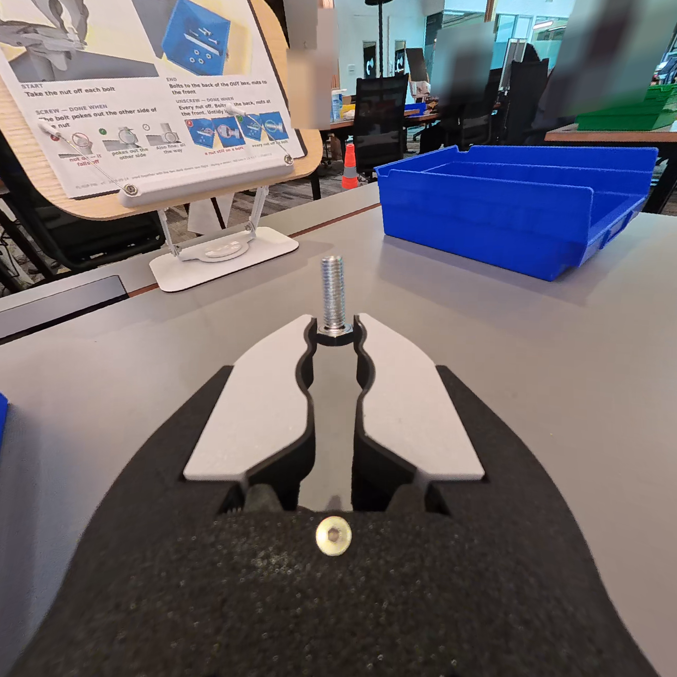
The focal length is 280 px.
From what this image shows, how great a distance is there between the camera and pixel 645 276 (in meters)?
0.317

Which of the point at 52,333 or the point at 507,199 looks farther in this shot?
the point at 52,333

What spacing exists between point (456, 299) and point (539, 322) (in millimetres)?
81

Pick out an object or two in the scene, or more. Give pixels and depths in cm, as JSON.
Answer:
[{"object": "silver bolt", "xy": [332, 291], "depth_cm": 11.9}, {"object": "white stand", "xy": [223, 256], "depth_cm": 46.5}]

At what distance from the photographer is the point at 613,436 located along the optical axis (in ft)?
0.604

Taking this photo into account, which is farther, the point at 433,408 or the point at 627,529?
the point at 627,529

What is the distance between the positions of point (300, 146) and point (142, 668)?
0.484 metres

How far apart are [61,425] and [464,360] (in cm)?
34.5

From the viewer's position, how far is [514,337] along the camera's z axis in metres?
0.264

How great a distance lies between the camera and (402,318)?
0.303 meters

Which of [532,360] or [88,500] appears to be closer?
[88,500]

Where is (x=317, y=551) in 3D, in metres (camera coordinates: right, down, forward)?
(-0.003, 0.035, 0.047)

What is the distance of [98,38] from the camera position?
299 millimetres

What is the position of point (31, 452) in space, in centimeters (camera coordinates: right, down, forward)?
(-23.6, 8.7, 21.8)

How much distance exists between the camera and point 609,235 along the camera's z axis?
317 mm

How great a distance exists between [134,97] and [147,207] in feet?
0.384

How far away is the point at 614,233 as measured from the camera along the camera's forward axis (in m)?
0.334

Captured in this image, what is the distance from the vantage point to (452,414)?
0.077m
